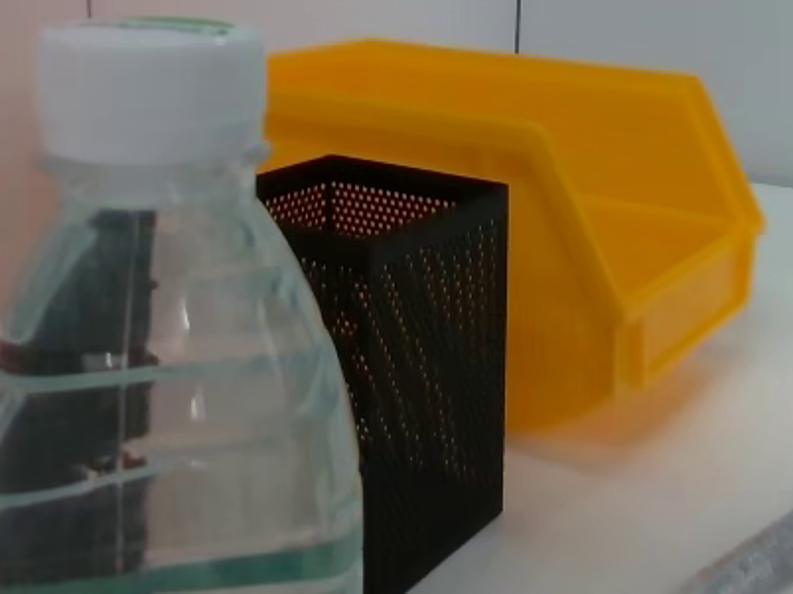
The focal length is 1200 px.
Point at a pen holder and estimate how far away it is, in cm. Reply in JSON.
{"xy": [405, 360], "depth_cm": 32.8}
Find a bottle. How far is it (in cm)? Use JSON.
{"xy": [162, 360], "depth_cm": 16.7}
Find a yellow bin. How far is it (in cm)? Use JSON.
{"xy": [575, 239], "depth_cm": 40.1}
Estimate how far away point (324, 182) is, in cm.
39.8
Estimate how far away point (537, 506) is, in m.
0.396
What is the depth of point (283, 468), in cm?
17.5
